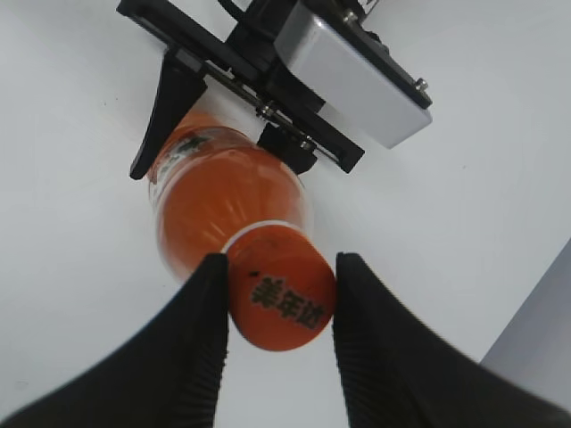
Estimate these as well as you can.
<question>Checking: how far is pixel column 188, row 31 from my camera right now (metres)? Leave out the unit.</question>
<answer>0.221</answer>
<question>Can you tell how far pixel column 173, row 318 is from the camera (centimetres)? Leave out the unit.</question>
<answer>8.6</answer>
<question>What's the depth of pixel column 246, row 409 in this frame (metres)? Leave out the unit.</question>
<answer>0.391</answer>
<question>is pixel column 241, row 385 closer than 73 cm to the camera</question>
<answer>Yes.</answer>
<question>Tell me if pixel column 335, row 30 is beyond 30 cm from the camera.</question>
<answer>No.</answer>
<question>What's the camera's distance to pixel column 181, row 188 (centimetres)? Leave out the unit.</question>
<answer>15.5</answer>
